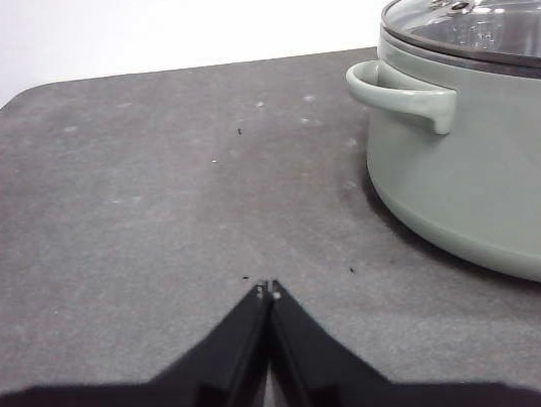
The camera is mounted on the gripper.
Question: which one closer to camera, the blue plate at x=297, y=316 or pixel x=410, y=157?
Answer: Not in view

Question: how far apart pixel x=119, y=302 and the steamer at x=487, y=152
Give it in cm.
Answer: 24.0

